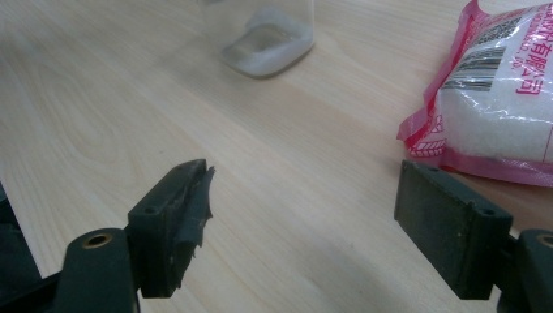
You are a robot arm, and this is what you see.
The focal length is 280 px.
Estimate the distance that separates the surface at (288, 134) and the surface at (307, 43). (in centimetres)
About 8.9 centimetres
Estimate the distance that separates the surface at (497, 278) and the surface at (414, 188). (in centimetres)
About 3.1 centimetres
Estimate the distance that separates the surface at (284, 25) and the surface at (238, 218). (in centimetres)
About 14.5 centimetres
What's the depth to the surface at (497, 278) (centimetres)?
About 6.6 centimetres
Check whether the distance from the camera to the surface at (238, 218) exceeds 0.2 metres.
No
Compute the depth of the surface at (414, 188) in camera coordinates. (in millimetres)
About 89 millimetres
